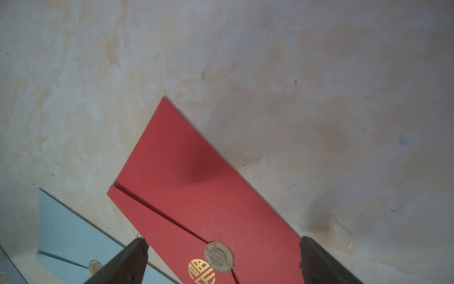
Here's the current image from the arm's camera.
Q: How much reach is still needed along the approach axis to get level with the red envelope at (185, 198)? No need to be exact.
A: Around 4 centimeters to go.
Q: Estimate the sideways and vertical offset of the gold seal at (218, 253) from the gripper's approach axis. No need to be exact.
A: In gripper coordinates, pointing the fingers straight at the gold seal at (218, 253) calls for a shift of 1 centimeter left and 4 centimeters down.
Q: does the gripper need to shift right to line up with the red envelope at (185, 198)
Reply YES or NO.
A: NO
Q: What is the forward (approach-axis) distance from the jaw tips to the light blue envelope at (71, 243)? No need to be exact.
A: Roughly 6 centimeters.
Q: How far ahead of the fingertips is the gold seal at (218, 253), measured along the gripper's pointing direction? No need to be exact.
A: Something like 2 centimeters.
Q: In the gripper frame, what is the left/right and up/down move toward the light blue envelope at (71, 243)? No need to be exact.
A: The in-plane displacement from the gripper axis to the light blue envelope at (71, 243) amounts to 18 centimeters left and 9 centimeters down.
